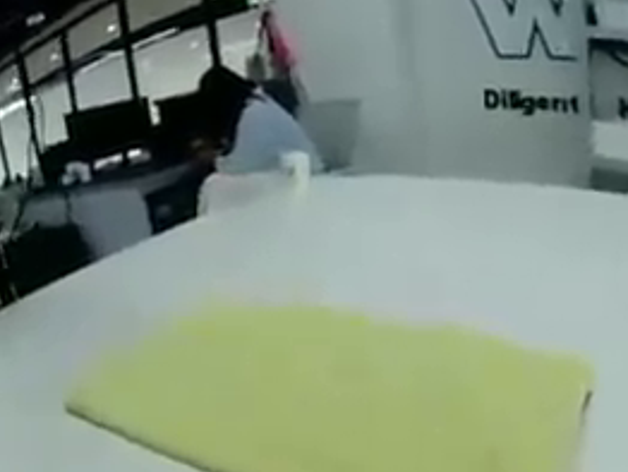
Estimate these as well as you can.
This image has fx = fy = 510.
Does pixel (504, 70) lie beyond 2 m of the camera?
Yes.
I need to know which is nearer the camera, pixel (180, 68) or pixel (125, 154).
pixel (125, 154)
What's the z-distance of pixel (92, 37) from the camera? Give it in m. Number only.
4.68
Estimate depth: pixel (435, 200). Give it in m. Number only.
0.95
How much distance separates the camera from pixel (68, 219)? Give it in m. Number only.
2.64
What's the camera depth reading for pixel (142, 111)? Give it in m. Number only.
3.12
